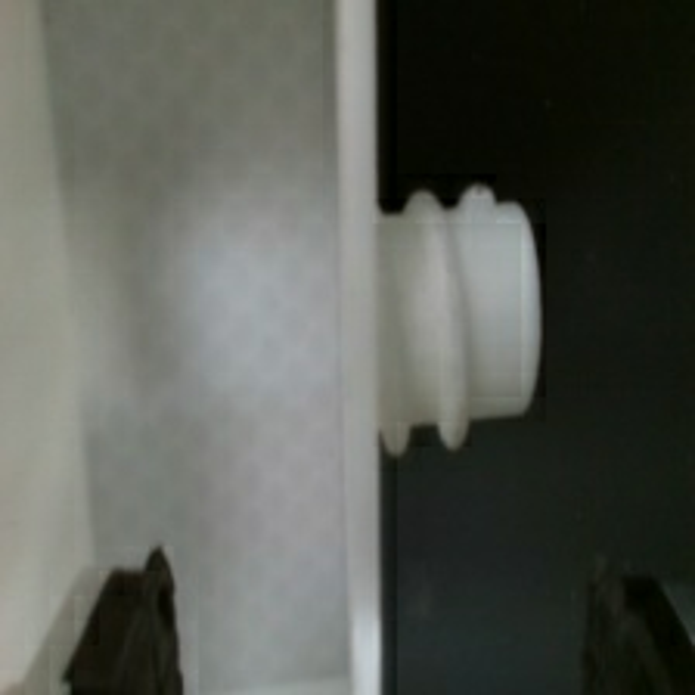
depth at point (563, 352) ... 11.6cm
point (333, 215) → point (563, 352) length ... 5.7cm
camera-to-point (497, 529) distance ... 12.2cm
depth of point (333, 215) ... 10.8cm
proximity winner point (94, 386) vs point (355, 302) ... point (355, 302)
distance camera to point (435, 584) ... 12.3cm
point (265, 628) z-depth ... 12.1cm
